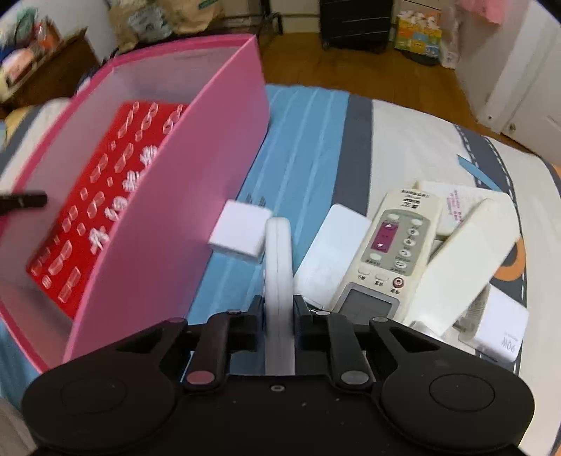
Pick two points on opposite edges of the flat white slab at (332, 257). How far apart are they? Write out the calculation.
True span: about 3.3 cm
Edges: (309, 247), (349, 265)
Span in the image = sqrt((349 - 309)^2 + (265 - 247)^2) = 44 px
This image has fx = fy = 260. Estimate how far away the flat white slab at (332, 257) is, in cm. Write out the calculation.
Depth = focal length * true span / span in the image = 260 * 3.3 / 44 = 19.5 cm
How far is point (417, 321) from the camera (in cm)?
16.4
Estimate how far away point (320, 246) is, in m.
0.191
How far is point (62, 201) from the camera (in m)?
0.237
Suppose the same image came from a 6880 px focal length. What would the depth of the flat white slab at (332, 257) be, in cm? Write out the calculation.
Depth = focal length * true span / span in the image = 6880 * 3.3 / 44 = 516.0 cm
